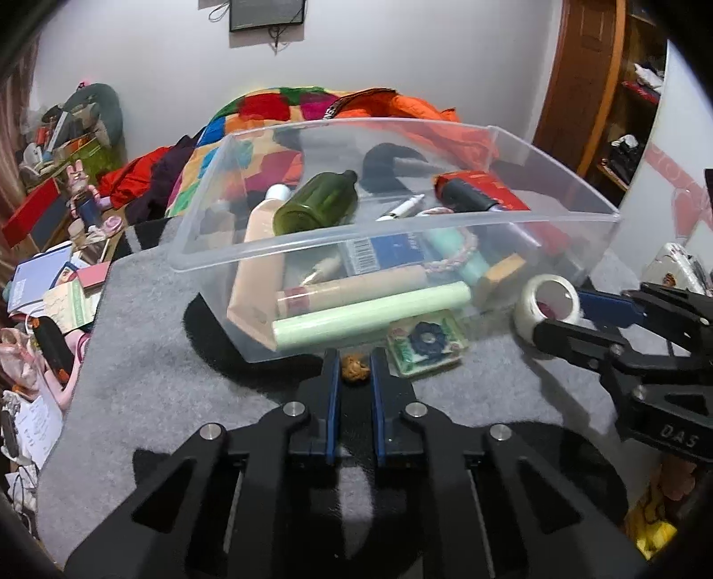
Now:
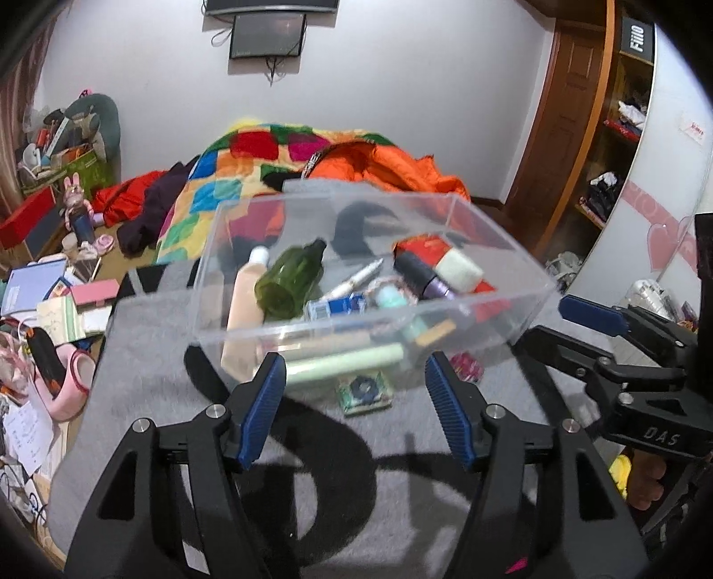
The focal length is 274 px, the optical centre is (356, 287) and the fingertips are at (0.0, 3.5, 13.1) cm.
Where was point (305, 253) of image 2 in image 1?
[334, 181]
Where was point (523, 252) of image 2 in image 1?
[581, 181]
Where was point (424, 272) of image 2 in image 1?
[479, 200]
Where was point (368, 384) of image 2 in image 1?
[433, 334]
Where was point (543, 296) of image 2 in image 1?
[613, 227]
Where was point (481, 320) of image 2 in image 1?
[550, 256]
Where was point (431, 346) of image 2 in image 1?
[503, 283]
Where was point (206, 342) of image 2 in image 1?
[204, 278]
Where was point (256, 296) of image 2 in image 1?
[275, 231]
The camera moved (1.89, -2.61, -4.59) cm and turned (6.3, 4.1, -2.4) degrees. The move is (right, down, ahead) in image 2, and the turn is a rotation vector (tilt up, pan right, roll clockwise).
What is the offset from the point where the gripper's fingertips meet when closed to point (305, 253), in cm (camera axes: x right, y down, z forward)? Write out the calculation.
In image 1: (334, 181)
Lens distortion: too large to triangulate
Estimated depth ≈ 23.0 cm
Right of the camera = (x − centre x) × depth / focal length = (305 − 356) × 23.0 / 274 = -4.3 cm
Down from the camera = (y − centre y) × depth / focal length = (253 − 287) × 23.0 / 274 = -2.9 cm
From the fingertips = (right, down, depth) − fingertips = (-4.3, -2.9, 23.0) − (0.0, 3.5, 13.1) = (-4.3, -6.4, 9.9) cm
Between the fingers? no
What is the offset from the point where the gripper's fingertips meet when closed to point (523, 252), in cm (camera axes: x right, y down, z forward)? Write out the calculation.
In image 1: (581, 181)
Lens distortion: too large to triangulate
Estimated depth ≈ 21.2 cm
Right of the camera ≈ 15.0 cm
Down from the camera ≈ -3.1 cm
From the fingertips = (right, down, depth) − fingertips = (15.0, -3.1, 21.2) − (0.0, 3.5, 13.1) = (15.0, -6.6, 8.1) cm
Between the fingers? no
